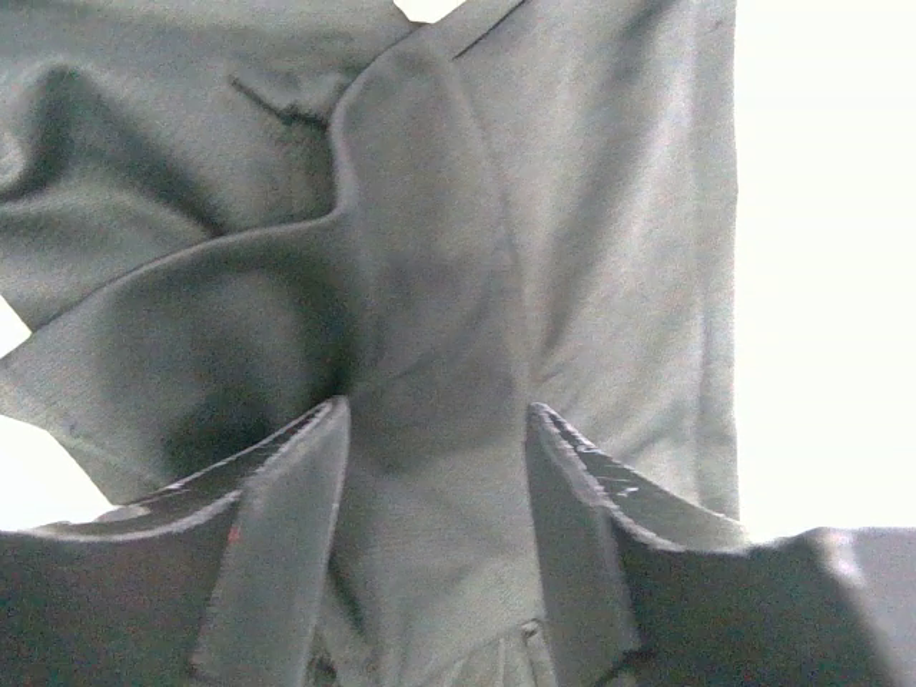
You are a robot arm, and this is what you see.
The lateral shift required before the jaws line up with the black cloth at (278, 206) is thirty-six millimetres to the left.
For the fingertips to be even with the black cloth at (278, 206), the arm must advance twenty-eight millimetres.
